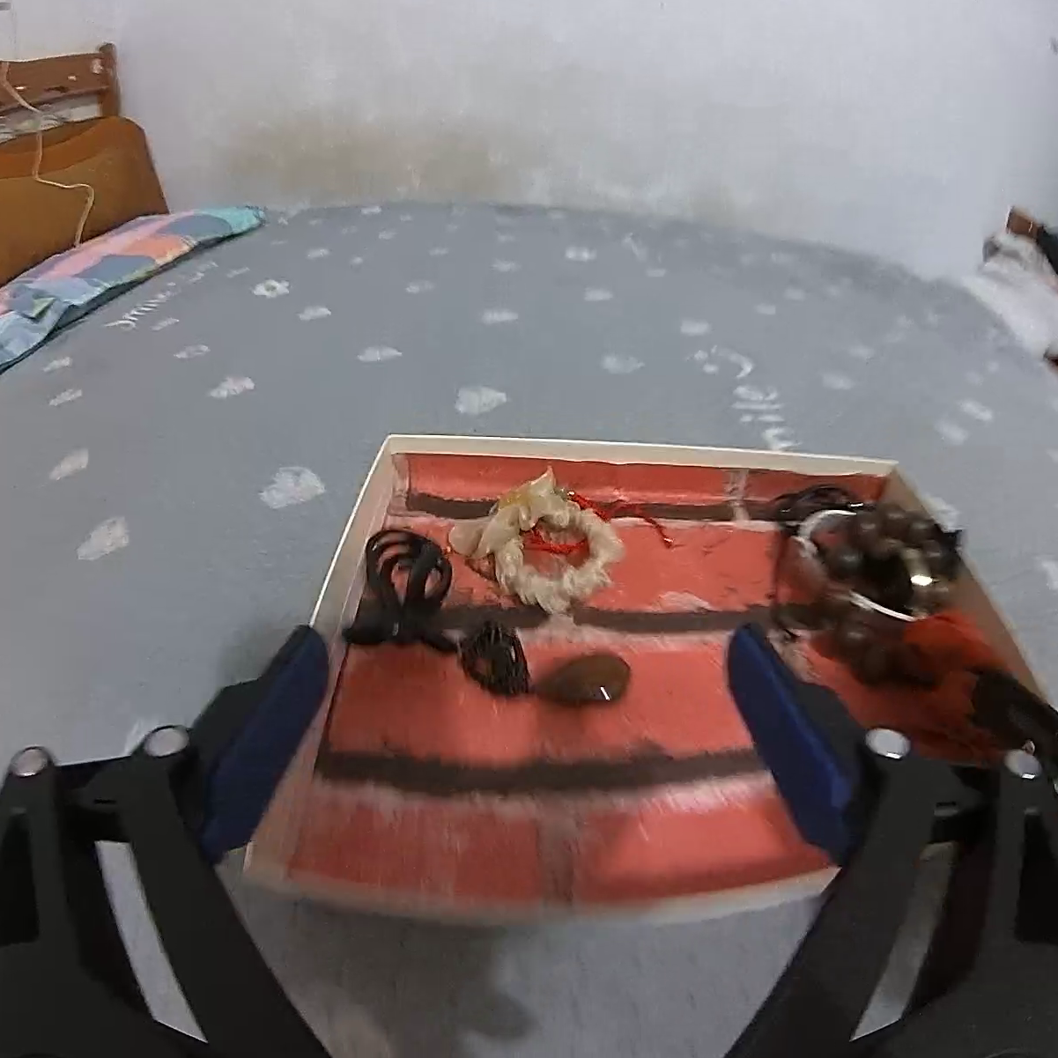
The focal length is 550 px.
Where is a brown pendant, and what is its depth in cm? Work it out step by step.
Location: (586, 681)
Endpoints: (533, 684), (631, 675)
Span in pixels = √((631 − 533)² + (684 − 675)²) = 98 px
Physical span ≈ 4.0 cm
Depth = focal length × physical span ÷ span in pixels = 550 × 4.0 ÷ 98 = 22.4 cm
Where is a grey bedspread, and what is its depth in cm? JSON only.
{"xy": [85, 541], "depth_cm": 25.3}
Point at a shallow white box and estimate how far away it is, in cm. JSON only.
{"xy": [349, 558], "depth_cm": 23.4}
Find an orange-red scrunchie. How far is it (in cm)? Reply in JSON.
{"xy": [947, 647], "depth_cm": 16.5}
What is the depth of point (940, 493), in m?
0.330
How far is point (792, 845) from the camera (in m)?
0.150
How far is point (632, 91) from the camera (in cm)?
101.8
